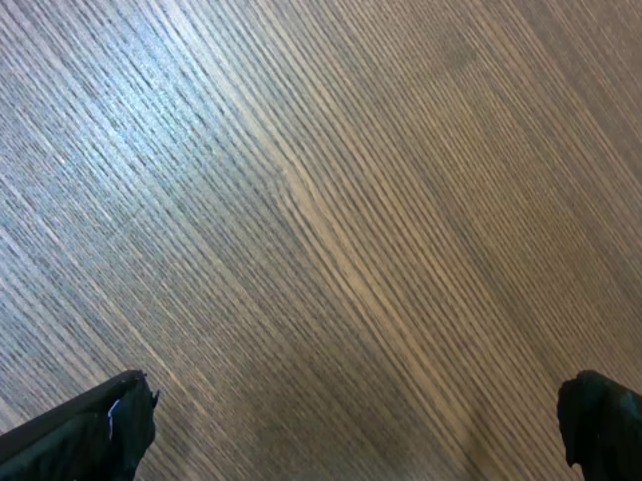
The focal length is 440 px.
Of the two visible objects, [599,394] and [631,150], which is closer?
[599,394]

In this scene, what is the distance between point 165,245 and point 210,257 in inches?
0.55

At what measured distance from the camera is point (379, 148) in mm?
158

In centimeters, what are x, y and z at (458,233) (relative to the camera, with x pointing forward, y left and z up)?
(16.0, -5.2, 0.3)

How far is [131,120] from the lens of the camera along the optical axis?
14.2cm

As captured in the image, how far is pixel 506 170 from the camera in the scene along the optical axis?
168 mm

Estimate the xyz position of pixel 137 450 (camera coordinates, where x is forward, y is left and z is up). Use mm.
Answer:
(94, 38, -44)

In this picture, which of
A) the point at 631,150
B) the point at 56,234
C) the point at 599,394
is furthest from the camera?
the point at 631,150

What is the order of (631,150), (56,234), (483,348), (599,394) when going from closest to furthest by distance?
(599,394) < (56,234) < (483,348) < (631,150)

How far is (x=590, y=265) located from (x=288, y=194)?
0.422ft

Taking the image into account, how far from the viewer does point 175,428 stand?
133 mm

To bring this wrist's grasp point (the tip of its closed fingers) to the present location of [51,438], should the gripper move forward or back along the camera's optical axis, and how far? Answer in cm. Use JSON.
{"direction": "back", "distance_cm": 2.5}

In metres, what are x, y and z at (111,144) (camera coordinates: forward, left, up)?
(0.140, 0.064, 0.029)

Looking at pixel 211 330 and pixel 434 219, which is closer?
pixel 211 330

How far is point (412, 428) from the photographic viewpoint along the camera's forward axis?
0.485ft

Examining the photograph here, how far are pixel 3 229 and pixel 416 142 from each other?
13.3 cm

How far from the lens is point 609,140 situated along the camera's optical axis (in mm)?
182

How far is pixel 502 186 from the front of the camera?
167mm

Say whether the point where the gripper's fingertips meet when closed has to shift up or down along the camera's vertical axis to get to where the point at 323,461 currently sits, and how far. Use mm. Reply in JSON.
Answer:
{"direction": "down", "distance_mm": 38}

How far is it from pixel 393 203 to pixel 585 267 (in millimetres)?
88

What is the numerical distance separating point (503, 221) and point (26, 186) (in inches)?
6.30

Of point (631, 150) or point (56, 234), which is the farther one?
point (631, 150)

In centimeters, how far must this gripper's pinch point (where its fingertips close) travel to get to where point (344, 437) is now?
5.7

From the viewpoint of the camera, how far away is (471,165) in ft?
0.542

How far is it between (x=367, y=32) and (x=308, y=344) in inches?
4.57

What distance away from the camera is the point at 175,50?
14.7 cm

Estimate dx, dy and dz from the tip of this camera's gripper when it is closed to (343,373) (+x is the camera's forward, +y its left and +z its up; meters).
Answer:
(0.051, 0.001, -0.011)
